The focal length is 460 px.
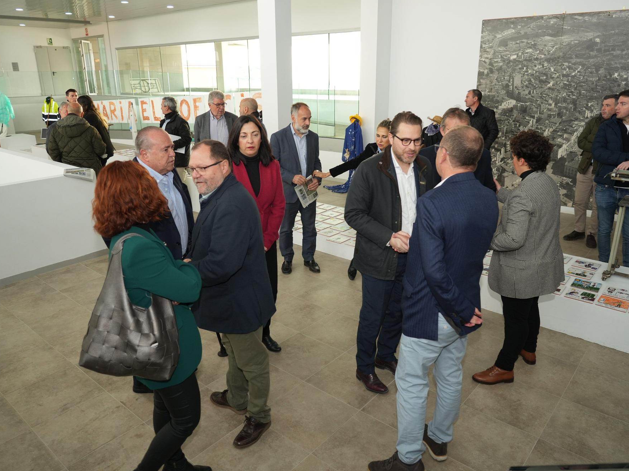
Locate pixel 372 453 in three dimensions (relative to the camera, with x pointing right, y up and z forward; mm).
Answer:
(327, -1222, 2553)

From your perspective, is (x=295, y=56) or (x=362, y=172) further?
(x=295, y=56)

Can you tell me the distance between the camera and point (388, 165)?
2686 millimetres

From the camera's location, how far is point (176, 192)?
2886mm

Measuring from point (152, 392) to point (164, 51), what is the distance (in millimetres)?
13648

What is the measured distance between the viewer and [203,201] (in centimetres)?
226

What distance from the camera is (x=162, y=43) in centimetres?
1425

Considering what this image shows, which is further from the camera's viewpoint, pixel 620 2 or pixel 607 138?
pixel 620 2

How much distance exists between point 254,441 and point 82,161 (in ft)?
16.3

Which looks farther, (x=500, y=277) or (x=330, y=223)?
(x=330, y=223)

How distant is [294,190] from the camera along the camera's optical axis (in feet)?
15.1

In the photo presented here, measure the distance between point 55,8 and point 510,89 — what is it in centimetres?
1391

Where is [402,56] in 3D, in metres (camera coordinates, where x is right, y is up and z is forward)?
(1.51, 3.09, 7.85)

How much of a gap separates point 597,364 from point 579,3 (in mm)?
5212

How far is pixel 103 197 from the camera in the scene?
1.77 meters

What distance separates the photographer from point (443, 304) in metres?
2.00

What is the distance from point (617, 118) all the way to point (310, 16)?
706 centimetres

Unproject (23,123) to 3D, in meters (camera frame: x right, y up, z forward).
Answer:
(-9.61, 3.70, 14.97)

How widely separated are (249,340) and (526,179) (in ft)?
6.05

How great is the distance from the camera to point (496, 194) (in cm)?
332

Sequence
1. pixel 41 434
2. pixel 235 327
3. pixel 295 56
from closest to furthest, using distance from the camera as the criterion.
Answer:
pixel 235 327, pixel 41 434, pixel 295 56

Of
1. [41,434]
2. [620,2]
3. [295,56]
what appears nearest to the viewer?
[41,434]

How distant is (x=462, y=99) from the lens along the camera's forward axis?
7.42 meters
